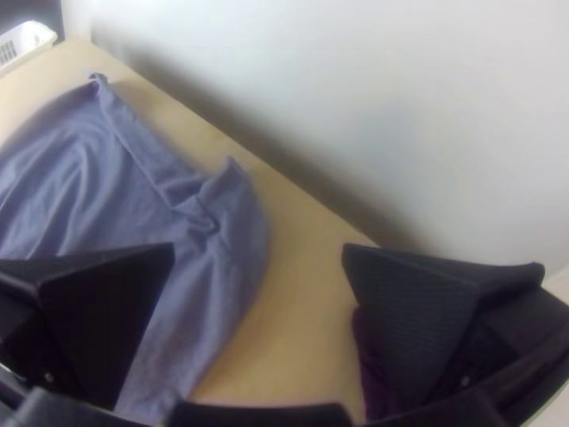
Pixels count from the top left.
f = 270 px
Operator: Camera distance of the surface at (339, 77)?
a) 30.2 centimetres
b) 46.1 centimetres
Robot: b) 46.1 centimetres
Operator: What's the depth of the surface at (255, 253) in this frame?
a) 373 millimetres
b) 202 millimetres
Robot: a) 373 millimetres
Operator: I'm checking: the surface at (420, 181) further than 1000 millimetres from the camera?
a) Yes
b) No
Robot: b) No
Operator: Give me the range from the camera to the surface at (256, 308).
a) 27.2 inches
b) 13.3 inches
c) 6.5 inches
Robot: b) 13.3 inches
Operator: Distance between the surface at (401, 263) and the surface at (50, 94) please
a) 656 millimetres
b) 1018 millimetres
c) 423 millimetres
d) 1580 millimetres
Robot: a) 656 millimetres
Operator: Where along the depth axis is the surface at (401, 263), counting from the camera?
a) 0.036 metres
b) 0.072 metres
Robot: b) 0.072 metres
